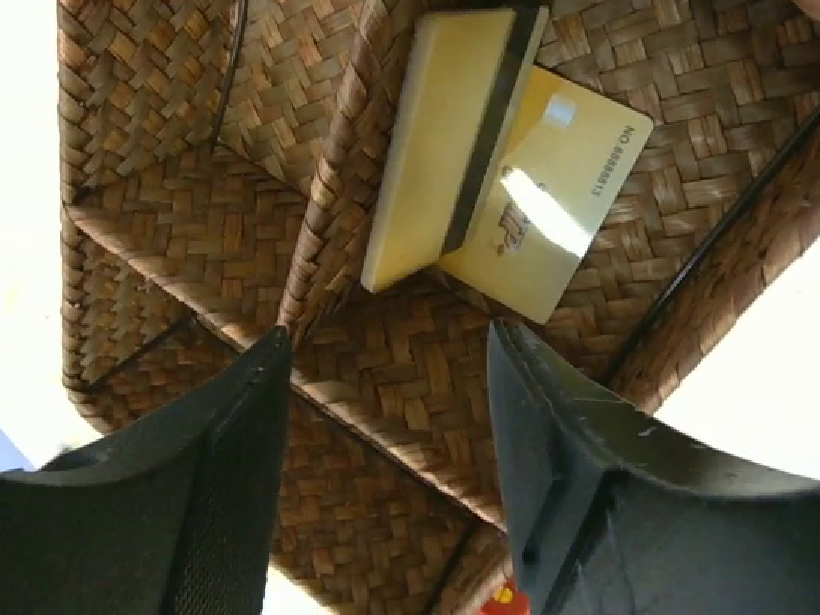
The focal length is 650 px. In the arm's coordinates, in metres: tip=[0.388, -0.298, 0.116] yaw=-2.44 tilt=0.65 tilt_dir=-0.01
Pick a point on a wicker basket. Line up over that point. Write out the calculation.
Wicker basket: pixel (727, 24)
Going straight down, the gripper lands at: (532, 208)
Offset right in the picture ≈ 0.048 m
Offset up in the picture ≈ 0.063 m
Picture right, in the arm's axes = (cos(yaw), sin(yaw)) = (cos(-2.44), sin(-2.44)) = (-0.764, -0.645)
Picture up, in the arm's axes = (-sin(yaw), cos(yaw)) = (0.645, -0.764)
Move = offset right × picture right + offset up × picture up = 0.048 × (-0.764, -0.645) + 0.063 × (0.645, -0.764) = (0.004, -0.079) m
New position = tip + move = (0.388, -0.298) + (0.004, -0.079) = (0.392, -0.377) m
Distance to move = √(0.004² + (-0.079)²) = 0.079 m
Lined up to begin with (within 0.02 m)? 0.079 ≥ 0.02, so no
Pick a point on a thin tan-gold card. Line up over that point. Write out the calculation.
Thin tan-gold card: pixel (577, 137)
Going straight down, the gripper lands at: (532, 208)
Offset right in the picture ≈ 0.012 m
Offset up in the picture ≈ 0.027 m
Picture right, in the arm's axes = (cos(yaw), sin(yaw)) = (cos(-2.44), sin(-2.44)) = (-0.764, -0.645)
Picture up, in the arm's axes = (-sin(yaw), cos(yaw)) = (0.645, -0.764)
Move = offset right × picture right + offset up × picture up = 0.012 × (-0.764, -0.645) + 0.027 × (0.645, -0.764) = (0.008, -0.028) m
New position = tip + move = (0.388, -0.298) + (0.008, -0.028) = (0.396, -0.326) m
Distance to move = √(0.008² + (-0.028)²) = 0.029 m
Lined up to begin with (within 0.02 m)? 0.029 ≥ 0.02, so no
